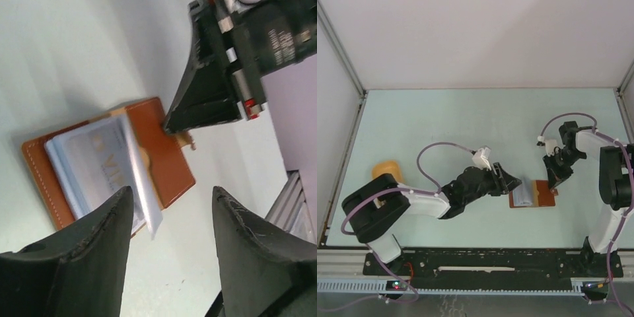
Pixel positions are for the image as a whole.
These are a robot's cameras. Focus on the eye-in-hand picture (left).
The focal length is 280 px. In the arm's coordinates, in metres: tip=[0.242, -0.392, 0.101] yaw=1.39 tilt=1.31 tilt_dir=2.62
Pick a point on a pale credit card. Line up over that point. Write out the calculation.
Pale credit card: at (92, 155)
Going straight down, the gripper lands at: (78, 204)
Offset right in the picture ~ 0.007 m
Offset up in the picture ~ 0.038 m
Picture right, in the arm's axes = (cos(yaw), sin(yaw)) = (cos(1.39), sin(1.39)) = (0.180, 0.984)
Picture up, in the arm's axes = (-sin(yaw), cos(yaw)) = (-0.984, 0.180)
Move = offset right * picture right + offset up * picture up = 0.007 * (0.180, 0.984) + 0.038 * (-0.984, 0.180) = (-0.036, 0.014) m
New position = tip + move = (0.242, -0.392) + (-0.036, 0.014) = (0.206, -0.378) m
Distance to move = sqrt((-0.036)**2 + 0.014**2) = 0.039 m
Lined up before moving (within 0.02 m)? 0.039 >= 0.02, so no
